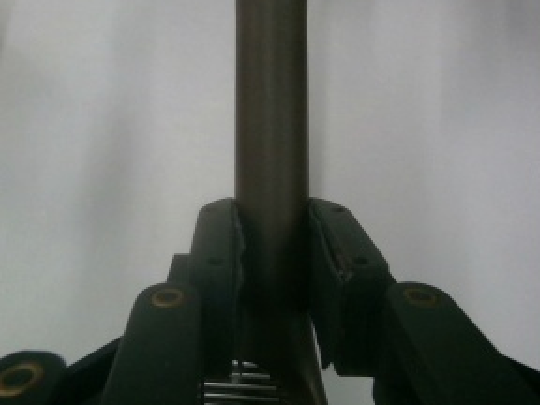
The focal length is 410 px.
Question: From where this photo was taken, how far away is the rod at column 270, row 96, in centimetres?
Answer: 8.4 cm

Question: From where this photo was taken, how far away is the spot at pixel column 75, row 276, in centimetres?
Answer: 18.6 cm

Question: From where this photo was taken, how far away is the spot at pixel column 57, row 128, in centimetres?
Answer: 20.2 cm

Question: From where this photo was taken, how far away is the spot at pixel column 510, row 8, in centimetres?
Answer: 24.9 cm

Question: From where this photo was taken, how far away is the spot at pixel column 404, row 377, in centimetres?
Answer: 6.4 cm

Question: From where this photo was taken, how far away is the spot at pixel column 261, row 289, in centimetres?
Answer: 8.6 cm

